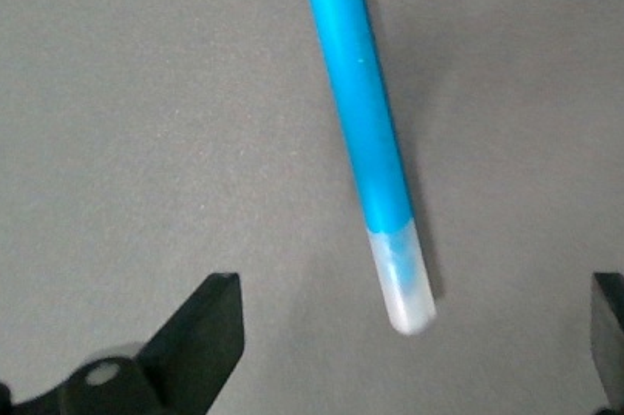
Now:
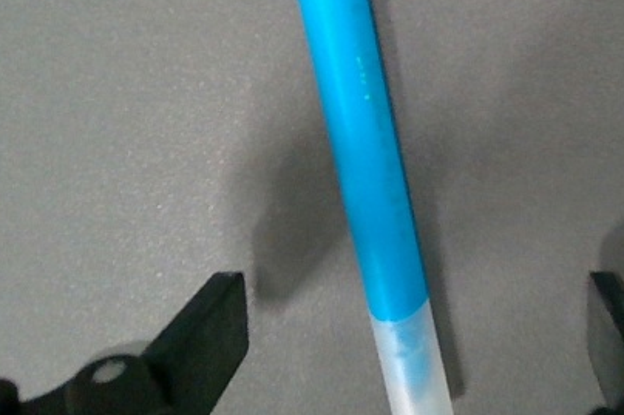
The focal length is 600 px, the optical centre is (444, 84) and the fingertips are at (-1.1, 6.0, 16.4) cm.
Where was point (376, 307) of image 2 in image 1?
[371, 220]
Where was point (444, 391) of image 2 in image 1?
[427, 290]
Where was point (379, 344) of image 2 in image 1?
[374, 251]
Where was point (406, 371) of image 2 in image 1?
[397, 271]
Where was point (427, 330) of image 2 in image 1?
[412, 242]
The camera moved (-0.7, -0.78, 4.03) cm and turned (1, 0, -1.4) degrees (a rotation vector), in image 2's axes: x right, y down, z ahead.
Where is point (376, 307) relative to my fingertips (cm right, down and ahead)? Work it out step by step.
Match in image 1: (371, 220)
Lens distortion: small
Corrected for the turn = (371, 220) rotated by (-1, 0, 1.4) degrees = (367, 229)
Parallax in y = 229 - 307 = -78 px
Pixels from centre = 229 - 84 = 145 px
Depth = (focal length · move down - pixels from centre · move ahead) / parallax = (600 · (-0.78) - 145 · 4.03) / (-78) = (-468 - 584.35) / (-78) = -1052.35 / (-78) = 13.5 cm
Right of the camera = (x - centre x) · depth / focal length = (376 - 444) · 13.5 / 600 = -1.5 cm
Down from the camera = (y - centre y) · depth / focal length = (307 - 84) · 13.5 / 600 = 5.0 cm
Offset = (right, down, depth) - fingertips = (-1.5, 5.0, 13.5) - (-1.1, 6.0, 16.4) = (-0.4, -1.0, -2.9) cm
Would closing now pinch that exact spot? maybe
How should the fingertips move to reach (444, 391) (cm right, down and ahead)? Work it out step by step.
Match in image 1: (427, 290)
Lens distortion: small
Corrected for the turn = (427, 290) rotated by (-1, 0, 1.4) degrees = (422, 301)
Parallax in y = 301 - 391 = -90 px
Pixels from centre = 301 - 84 = 217 px
Depth = (focal length · move down - pixels from centre · move ahead) / parallax = (600 · (-0.78) - 217 · 4.03) / (-90) = (-468 - 874.51) / (-90) = -1342.51 / (-90) = 14.9 cm
Right of the camera = (x - centre x) · depth / focal length = (444 - 444) · 14.9 / 600 = 0.0 cm
Down from the camera = (y - centre y) · depth / focal length = (391 - 84) · 14.9 / 600 = 7.6 cm
Offset = (right, down, depth) - fingertips = (0.0, 7.6, 14.9) - (-1.1, 6.0, 16.4) = (1.1, 1.6, -1.5) cm
Would closing now pinch that exact spot? maybe
